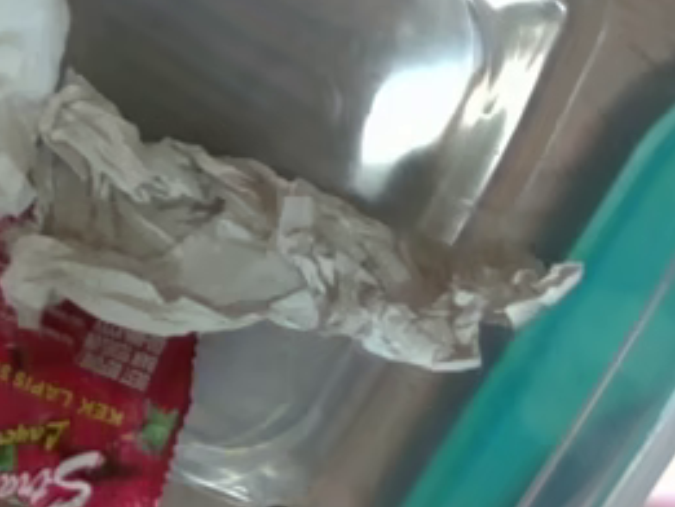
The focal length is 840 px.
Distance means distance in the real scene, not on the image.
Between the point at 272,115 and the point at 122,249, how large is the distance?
5.3 centimetres

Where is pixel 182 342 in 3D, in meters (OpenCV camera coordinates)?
(-0.036, 0.021, 0.194)

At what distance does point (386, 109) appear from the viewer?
216 millimetres

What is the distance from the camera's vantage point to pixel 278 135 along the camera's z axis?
21.6 centimetres

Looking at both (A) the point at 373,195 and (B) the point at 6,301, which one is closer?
(B) the point at 6,301

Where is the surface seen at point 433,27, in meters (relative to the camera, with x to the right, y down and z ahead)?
(0.024, -0.057, 0.211)

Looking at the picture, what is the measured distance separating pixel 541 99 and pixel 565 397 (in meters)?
0.08

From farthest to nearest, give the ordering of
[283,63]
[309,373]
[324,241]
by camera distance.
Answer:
[309,373] → [283,63] → [324,241]

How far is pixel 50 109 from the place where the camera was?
18.5 cm

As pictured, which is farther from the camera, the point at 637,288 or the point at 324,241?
the point at 637,288

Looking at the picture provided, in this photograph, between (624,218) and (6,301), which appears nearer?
(6,301)

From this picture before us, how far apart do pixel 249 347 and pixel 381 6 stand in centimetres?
9.6

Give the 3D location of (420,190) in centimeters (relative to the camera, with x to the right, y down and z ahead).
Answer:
(2.1, -1.7, 22.2)

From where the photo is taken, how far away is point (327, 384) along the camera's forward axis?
232 millimetres

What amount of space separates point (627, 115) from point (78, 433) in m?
0.16

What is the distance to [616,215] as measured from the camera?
225mm

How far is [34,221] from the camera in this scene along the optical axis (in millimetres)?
187

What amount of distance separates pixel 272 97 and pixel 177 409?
0.08 meters

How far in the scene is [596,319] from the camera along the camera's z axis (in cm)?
23.2

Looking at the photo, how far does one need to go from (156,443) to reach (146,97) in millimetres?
86

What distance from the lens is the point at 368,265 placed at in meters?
0.18

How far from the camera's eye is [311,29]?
8.24 inches

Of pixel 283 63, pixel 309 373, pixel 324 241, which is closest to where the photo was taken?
pixel 324 241
